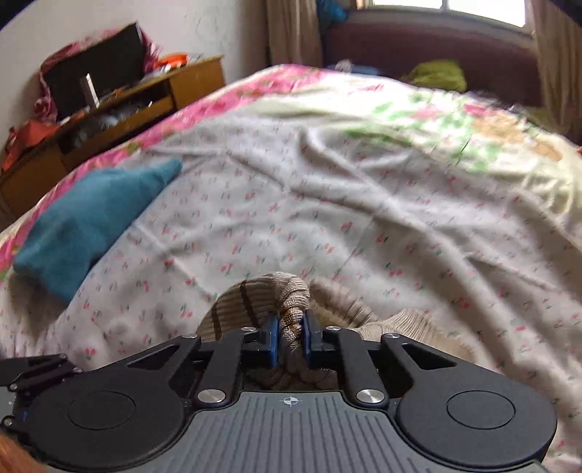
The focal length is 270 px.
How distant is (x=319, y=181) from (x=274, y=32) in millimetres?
2151

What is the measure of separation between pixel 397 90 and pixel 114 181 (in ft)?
2.81

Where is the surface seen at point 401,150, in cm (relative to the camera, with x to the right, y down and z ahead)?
(18.1, -16.8, 40.5)

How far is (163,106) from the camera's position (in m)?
1.11

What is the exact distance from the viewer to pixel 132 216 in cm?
37.5

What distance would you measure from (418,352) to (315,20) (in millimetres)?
2342

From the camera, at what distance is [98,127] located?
3.025 feet

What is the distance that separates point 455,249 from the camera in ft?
0.85

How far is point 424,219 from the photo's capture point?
0.30 meters

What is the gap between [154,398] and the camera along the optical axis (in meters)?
0.05

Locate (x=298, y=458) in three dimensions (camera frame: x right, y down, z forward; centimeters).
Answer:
(0.1, 3.9, 4.0)

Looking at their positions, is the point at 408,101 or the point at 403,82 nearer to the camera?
the point at 408,101

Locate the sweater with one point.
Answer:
(287, 302)

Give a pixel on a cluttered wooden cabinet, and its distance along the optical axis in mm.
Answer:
[109,120], 951 mm

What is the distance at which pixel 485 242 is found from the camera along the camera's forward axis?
266 mm

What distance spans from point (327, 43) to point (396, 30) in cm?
58.6

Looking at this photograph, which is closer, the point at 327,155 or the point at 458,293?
the point at 458,293

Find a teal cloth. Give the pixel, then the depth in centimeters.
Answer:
[91, 218], 31.9 centimeters

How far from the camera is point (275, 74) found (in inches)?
40.75

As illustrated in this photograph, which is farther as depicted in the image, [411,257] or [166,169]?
[166,169]
